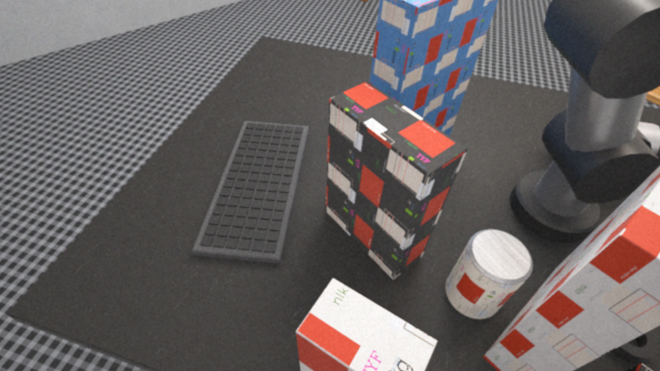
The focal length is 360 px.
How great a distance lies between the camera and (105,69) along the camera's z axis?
1980mm

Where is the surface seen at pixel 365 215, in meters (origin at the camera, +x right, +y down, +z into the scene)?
(0.049, 0.041, 0.495)

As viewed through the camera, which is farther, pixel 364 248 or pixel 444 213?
pixel 444 213

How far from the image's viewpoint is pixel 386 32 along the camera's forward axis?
0.473 m

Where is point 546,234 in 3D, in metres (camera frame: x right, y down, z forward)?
(0.337, 0.077, 0.564)

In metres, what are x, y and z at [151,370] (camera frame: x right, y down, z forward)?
(-0.218, 0.227, 0.447)

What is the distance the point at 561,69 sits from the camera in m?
2.112

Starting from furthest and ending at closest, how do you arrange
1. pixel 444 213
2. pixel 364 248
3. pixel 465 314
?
pixel 444 213, pixel 364 248, pixel 465 314

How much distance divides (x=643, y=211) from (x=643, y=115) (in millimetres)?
728

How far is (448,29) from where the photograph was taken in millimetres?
490

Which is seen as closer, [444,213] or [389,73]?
[389,73]

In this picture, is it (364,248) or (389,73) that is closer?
(389,73)

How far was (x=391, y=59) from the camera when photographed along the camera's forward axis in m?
0.490

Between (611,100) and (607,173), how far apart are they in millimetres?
111

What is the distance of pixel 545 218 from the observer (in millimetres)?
557

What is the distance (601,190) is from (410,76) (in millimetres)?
300

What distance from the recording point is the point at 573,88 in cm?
42.5

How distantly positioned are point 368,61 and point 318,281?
611 millimetres

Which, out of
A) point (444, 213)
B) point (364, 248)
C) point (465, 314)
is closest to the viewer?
point (465, 314)

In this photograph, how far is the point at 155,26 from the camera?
7.587 feet

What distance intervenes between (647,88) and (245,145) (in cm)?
56.8

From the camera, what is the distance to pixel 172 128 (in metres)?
1.672

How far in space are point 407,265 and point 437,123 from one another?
0.274 metres
